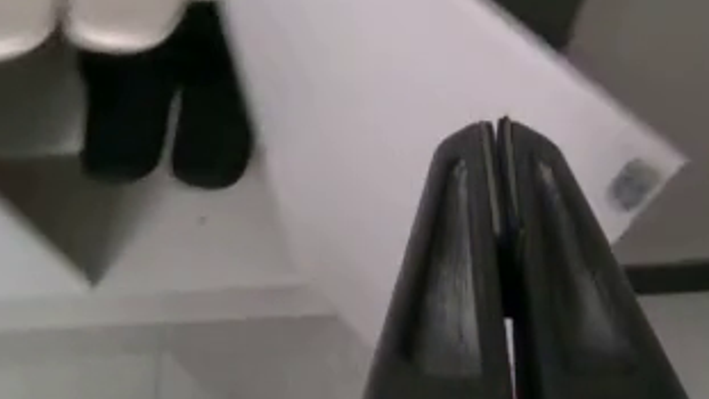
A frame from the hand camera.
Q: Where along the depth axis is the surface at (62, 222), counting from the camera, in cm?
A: 93.5 cm
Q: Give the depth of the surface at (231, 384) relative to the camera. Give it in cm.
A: 97.6 cm
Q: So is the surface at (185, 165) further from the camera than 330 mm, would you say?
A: Yep
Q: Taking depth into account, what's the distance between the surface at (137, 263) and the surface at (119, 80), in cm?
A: 25.5 cm
